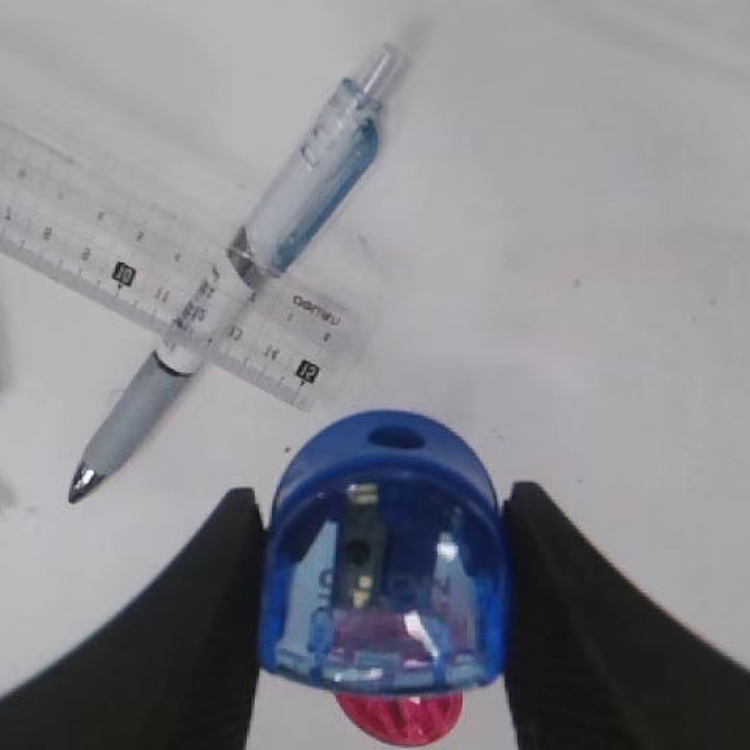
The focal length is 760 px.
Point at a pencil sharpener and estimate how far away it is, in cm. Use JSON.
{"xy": [385, 594], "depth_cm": 10.7}
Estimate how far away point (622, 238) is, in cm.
18.3
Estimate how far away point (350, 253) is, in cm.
19.2
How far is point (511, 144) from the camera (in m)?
0.178
